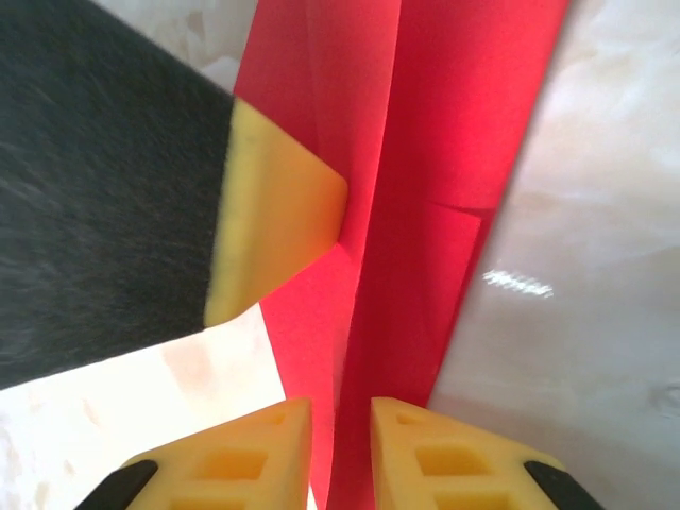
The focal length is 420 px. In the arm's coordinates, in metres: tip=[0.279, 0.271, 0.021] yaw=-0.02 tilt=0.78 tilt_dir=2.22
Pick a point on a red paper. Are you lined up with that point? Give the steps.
Red paper: at (409, 92)
Spot straight below the gripper: (366, 408)
Offset right in the image: about 0.016 m
Offset up in the image: about 0.075 m
Image right, in the arm's axes = (cos(yaw), sin(yaw)) = (cos(-0.02), sin(-0.02)) = (1.000, -0.020)
Image up, in the arm's axes = (-sin(yaw), cos(yaw)) = (0.020, 1.000)
Move = offset right * image right + offset up * image up = 0.016 * (1.000, -0.020) + 0.075 * (0.020, 1.000) = (0.018, 0.075) m
Target = tip + move = (0.279, 0.271) + (0.018, 0.075) = (0.297, 0.346) m
Length of the move = sqrt(0.018^2 + 0.075^2) = 0.077 m
Lined up (within 0.02 m)? 0.077 >= 0.02, so no
